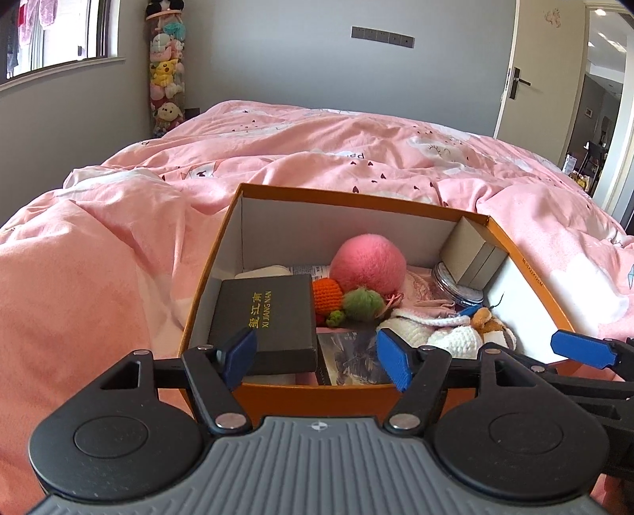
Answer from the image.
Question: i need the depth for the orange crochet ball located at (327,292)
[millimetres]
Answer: Looks like 279 millimetres.

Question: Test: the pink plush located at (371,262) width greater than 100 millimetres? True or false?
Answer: false

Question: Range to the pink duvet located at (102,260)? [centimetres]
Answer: That's 22.1 centimetres.

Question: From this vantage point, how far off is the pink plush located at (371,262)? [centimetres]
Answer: The depth is 27.6 centimetres.

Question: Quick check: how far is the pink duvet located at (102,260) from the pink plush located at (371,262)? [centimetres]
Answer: Approximately 25.6 centimetres.

